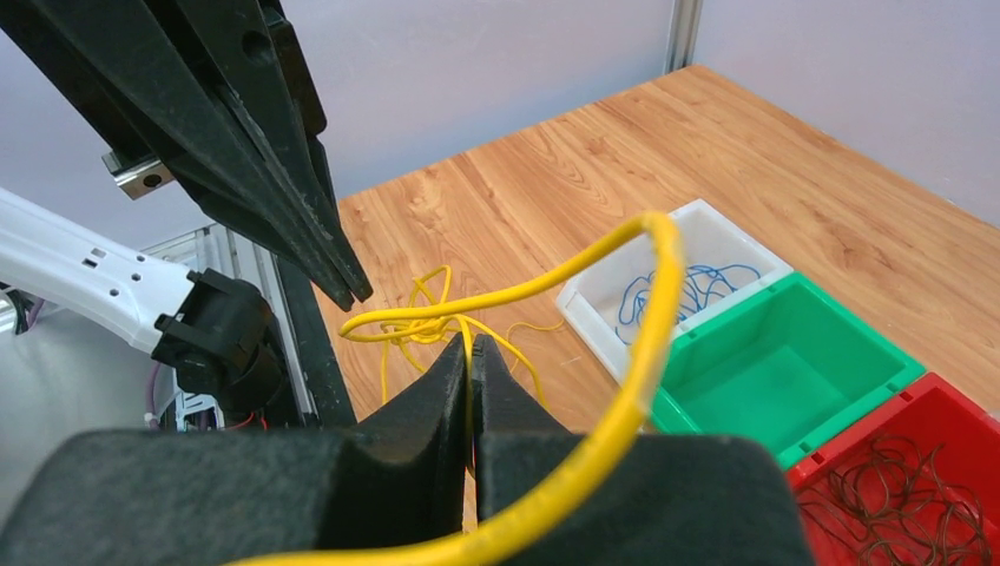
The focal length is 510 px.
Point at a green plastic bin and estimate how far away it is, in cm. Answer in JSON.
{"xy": [782, 370], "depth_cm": 47.0}
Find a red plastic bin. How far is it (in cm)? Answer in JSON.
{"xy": [905, 501], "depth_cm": 38.4}
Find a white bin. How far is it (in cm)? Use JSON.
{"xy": [598, 301], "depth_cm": 53.6}
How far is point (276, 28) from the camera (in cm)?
16.2
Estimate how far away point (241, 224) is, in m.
0.186
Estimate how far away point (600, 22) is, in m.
0.765
